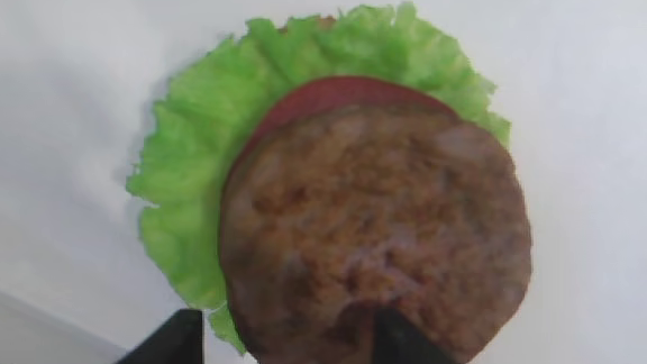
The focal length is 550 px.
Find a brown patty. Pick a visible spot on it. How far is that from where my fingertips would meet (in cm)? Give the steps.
Where the fingertips would meet: pixel (288, 350), depth ≈ 12.2 cm
Brown patty: pixel (363, 209), depth ≈ 15.1 cm
Ahead = object depth - fingertip depth = 15.1 - 12.2 = 2.9 cm
Right of the fingertips ≈ 2.1 cm
Down from the fingertips ≈ -3.3 cm
Total distance = √(ahead² + right² + down²) = √(2.9² + 2.1² + (-3.3)²) = 4.9 cm
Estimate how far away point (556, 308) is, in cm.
19.6
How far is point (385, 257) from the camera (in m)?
0.154
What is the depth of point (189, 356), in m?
0.104
